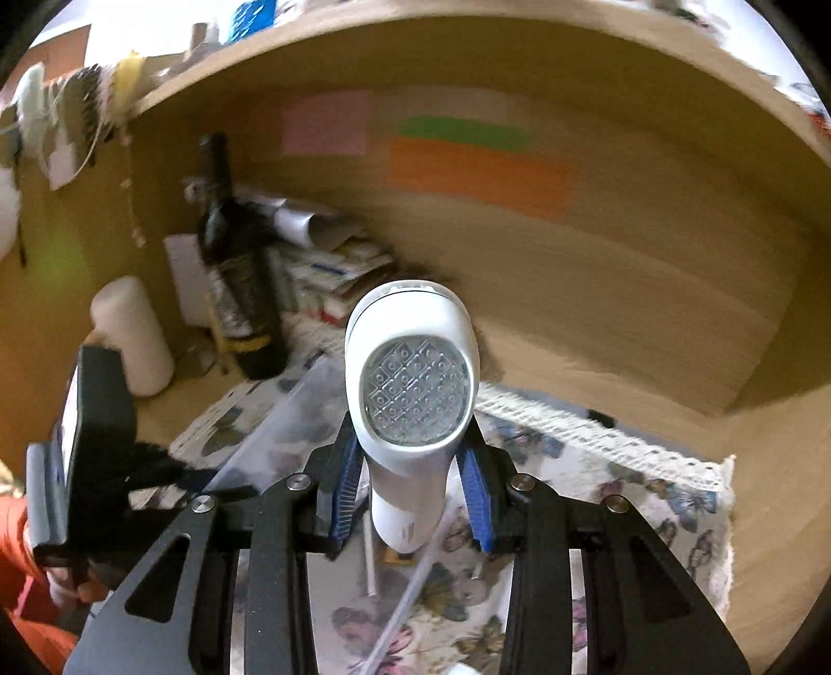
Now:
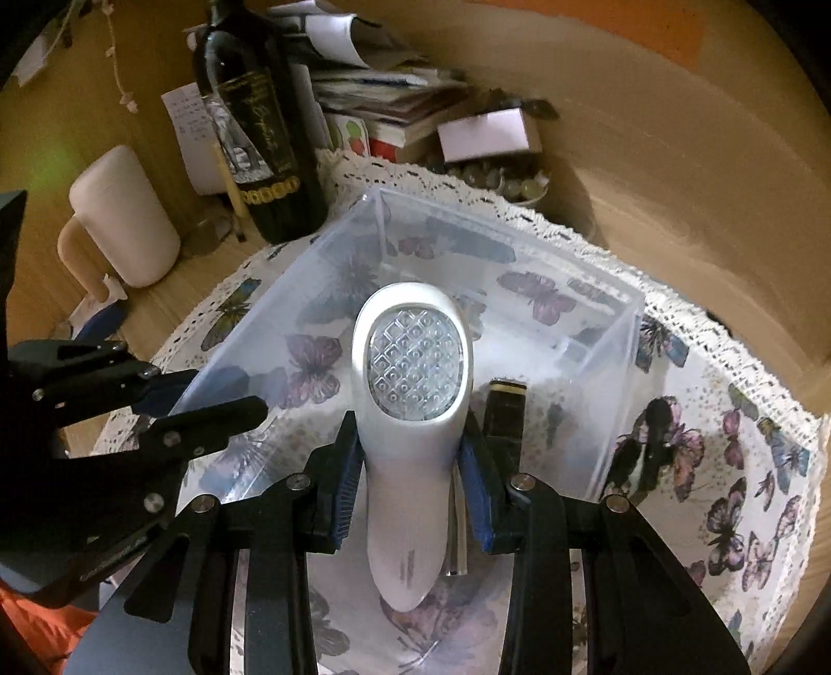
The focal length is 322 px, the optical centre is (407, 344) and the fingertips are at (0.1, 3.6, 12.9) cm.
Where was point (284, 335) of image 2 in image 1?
[266, 450]
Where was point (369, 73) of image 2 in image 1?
[321, 257]
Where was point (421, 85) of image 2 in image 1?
[356, 272]
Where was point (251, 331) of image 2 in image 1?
[250, 450]
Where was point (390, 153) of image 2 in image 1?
[335, 320]
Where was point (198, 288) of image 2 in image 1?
[192, 406]
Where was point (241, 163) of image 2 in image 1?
[230, 322]
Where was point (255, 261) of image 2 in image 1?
[237, 393]
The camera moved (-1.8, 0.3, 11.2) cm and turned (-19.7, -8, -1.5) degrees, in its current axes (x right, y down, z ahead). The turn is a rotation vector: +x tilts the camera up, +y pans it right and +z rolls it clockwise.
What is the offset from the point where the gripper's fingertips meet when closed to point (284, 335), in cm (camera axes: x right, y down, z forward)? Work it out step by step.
In image 1: (266, 450)
Lens distortion: too large to triangulate
Depth by eye ≈ 15.6 cm
Right of the camera ≈ -6.3 cm
Down from the camera ≈ -0.5 cm
From the fingertips = (right, down, depth) − fingertips = (-6.3, -0.5, 15.6) − (0.1, 3.6, 12.9) = (-6.4, -4.1, 2.7) cm
Is that point where the fingertips would close? no
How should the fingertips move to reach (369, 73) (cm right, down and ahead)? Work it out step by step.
In image 1: (321, 257)
Lens distortion: too large to triangulate
Depth by eye ≈ 18.1 cm
Right of the camera ≈ -2.9 cm
Down from the camera ≈ -20.9 cm
From the fingertips = (right, down, depth) − fingertips = (-2.9, -20.9, 18.1) − (0.1, 3.6, 12.9) = (-3.0, -24.5, 5.2) cm
Is that point where the fingertips would close? no
